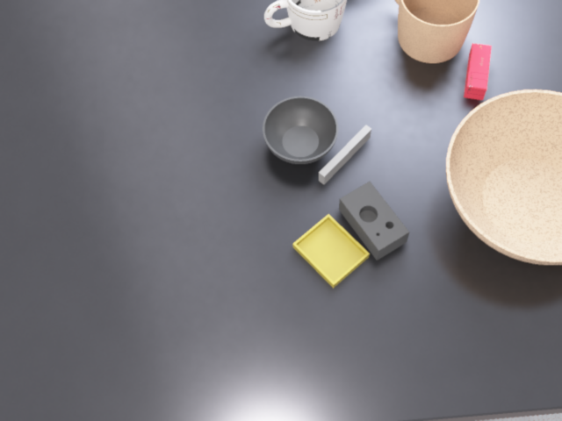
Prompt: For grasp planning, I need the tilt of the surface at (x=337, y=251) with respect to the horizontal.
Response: 0 degrees.

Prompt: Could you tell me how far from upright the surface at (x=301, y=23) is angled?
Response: 6 degrees.

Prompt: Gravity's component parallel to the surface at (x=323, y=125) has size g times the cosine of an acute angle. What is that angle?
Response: 43 degrees.

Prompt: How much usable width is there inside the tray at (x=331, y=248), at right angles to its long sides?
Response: 5.2 cm.

